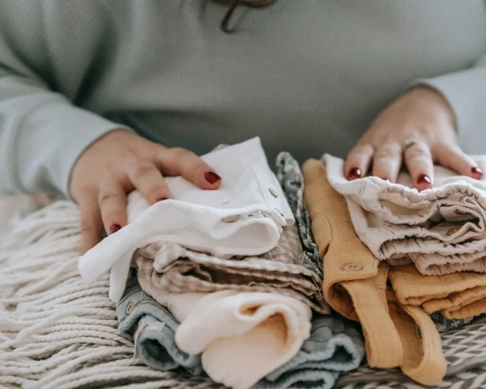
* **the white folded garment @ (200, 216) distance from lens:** 0.52 metres.
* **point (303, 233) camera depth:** 0.58 metres.
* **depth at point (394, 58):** 0.69 metres.
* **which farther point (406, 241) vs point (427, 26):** Point (427, 26).
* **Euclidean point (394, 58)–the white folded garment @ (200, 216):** 0.29 metres.
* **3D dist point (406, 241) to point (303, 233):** 0.09 metres.
